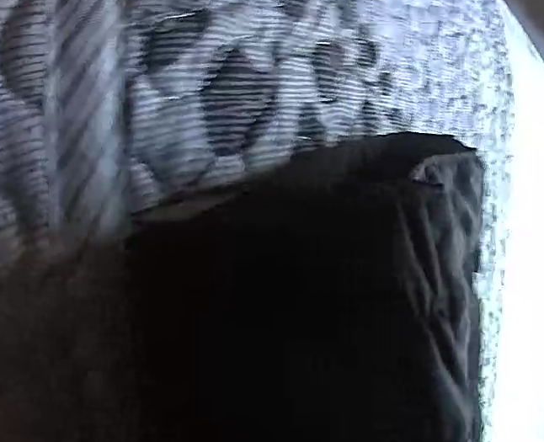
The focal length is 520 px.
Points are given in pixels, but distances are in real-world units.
[INFO] dist point column 21, row 218 to point column 495, row 282: 528 millimeters.
[INFO] camera-to-point column 21, row 218 distance: 87 millimeters.
[INFO] point column 530, row 78 observed depth: 841 millimeters.
